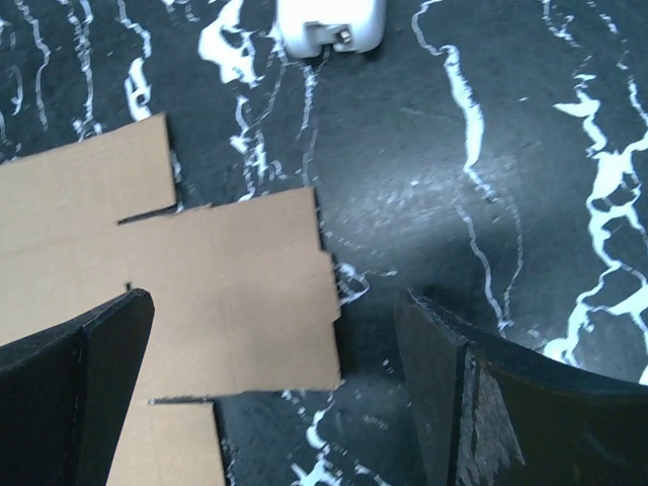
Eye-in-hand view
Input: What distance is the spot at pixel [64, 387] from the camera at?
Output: 8.7 centimeters from the camera.
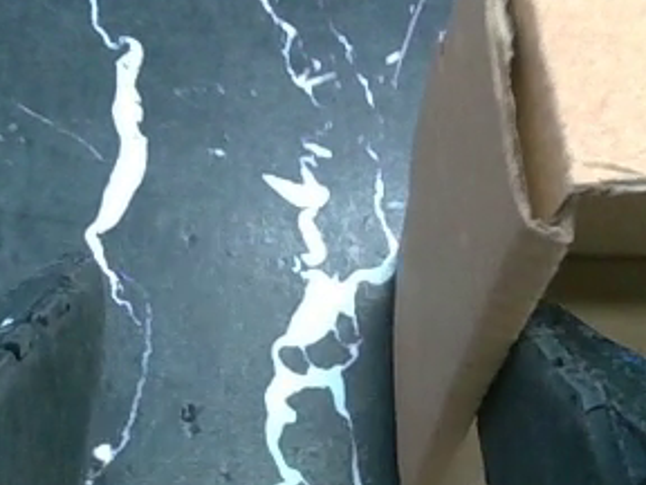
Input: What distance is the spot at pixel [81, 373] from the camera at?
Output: 13.8 centimeters from the camera.
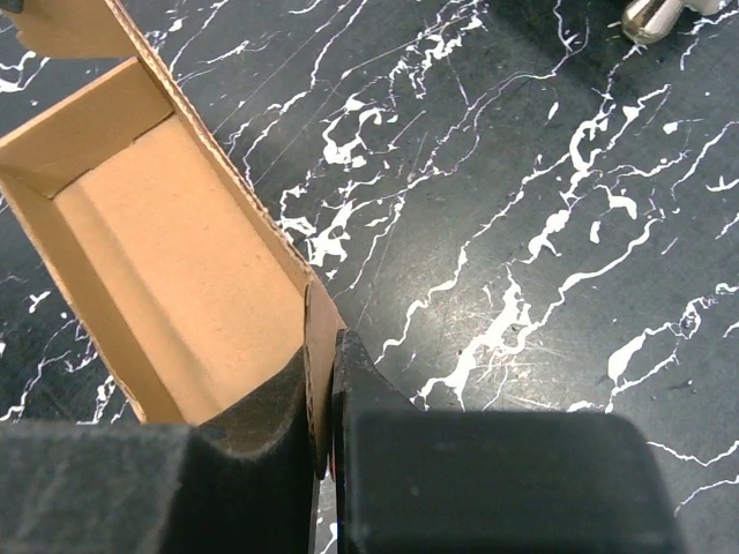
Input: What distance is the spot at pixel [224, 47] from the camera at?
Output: 29.7 centimeters from the camera.
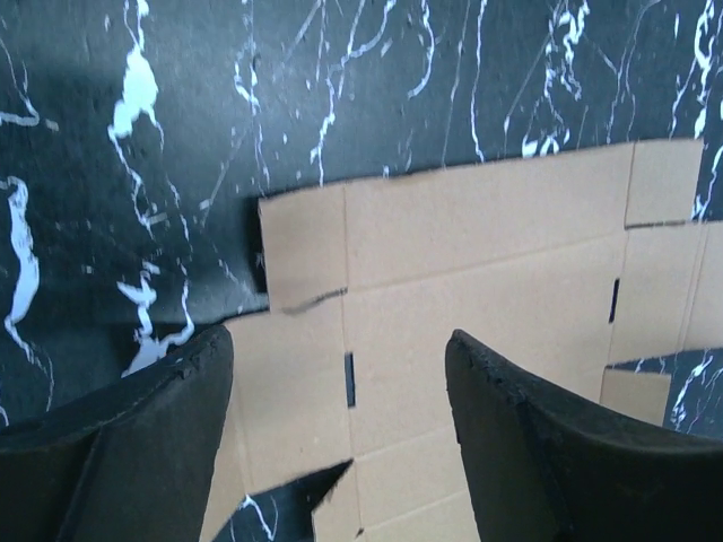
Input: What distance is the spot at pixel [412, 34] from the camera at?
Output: 19.5 centimeters from the camera.
